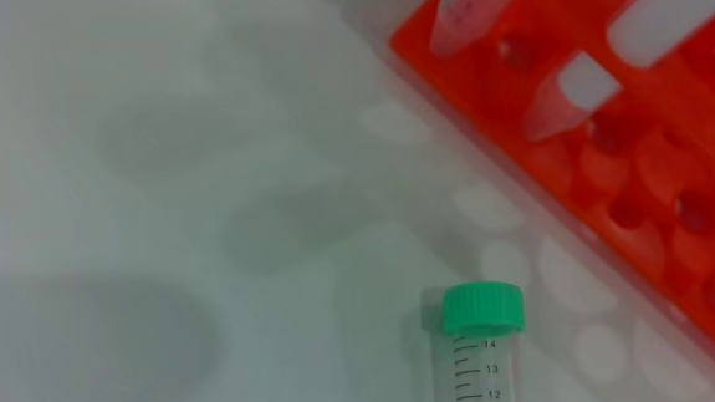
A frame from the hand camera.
What width must the gripper clear to close on the green cap at pixel x=484, y=309?
=> roughly 1.9 centimeters
At what distance from the camera does the green cap at pixel x=484, y=309 appear?
=> roughly 18.7 centimeters
